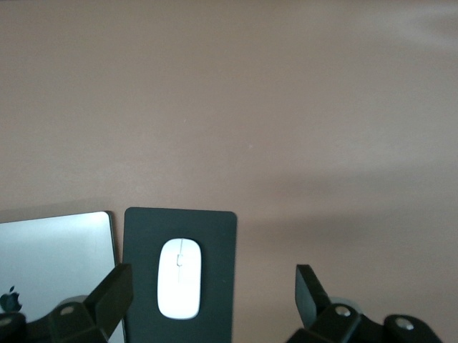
If we only count the gripper's forward direction, how far is the mouse from the fingertips (inches)? Round it. Estimated 8 in.
camera to the laptop distance pls
(Unit: inches) Round it. Estimated at 15 in.
Where does the laptop sit laterally compared with the fingertips (inches)? Round it. About 9 in left, I think.
